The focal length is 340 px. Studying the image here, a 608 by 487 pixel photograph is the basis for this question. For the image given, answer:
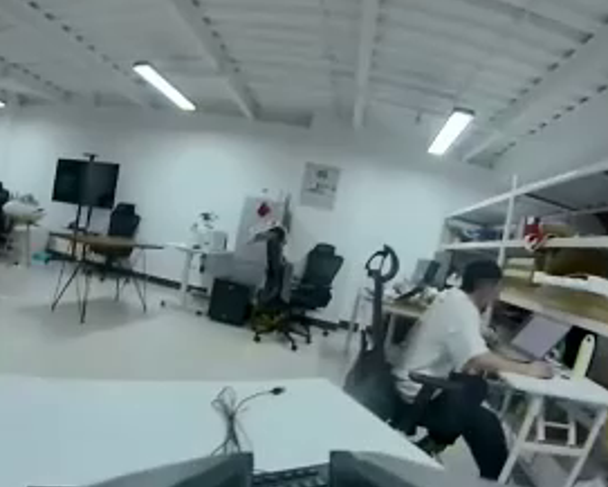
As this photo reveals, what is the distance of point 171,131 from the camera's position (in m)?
4.691

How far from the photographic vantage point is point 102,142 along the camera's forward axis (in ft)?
15.243

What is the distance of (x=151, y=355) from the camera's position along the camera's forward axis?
226.9 centimetres

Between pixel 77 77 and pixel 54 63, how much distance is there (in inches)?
17.73

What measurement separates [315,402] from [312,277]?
3.346 meters

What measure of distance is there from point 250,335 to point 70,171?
149.79 inches

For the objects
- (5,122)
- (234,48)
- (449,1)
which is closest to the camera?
(449,1)

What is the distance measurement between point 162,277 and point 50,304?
1.923m

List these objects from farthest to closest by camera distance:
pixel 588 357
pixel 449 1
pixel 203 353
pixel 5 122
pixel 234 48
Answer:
pixel 5 122 → pixel 234 48 → pixel 203 353 → pixel 449 1 → pixel 588 357

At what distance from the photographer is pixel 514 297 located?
2087mm

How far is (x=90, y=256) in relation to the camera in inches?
177.85

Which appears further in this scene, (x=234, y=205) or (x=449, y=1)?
(x=234, y=205)

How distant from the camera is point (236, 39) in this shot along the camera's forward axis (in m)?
3.055

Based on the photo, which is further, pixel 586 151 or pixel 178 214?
pixel 178 214

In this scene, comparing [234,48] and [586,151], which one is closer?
[586,151]

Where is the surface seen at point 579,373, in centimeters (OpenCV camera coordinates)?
(125.6, 54.6, 123.0)

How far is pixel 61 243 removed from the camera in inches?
186.76

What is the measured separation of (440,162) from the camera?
14.382 ft

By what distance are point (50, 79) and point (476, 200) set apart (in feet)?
20.587

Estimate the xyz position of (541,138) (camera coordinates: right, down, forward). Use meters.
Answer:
(2.547, -1.192, 3.258)

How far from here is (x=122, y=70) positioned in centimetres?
398.0

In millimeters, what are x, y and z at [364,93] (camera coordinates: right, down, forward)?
(616, -1537, 3367)

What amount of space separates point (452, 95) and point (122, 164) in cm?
438.2
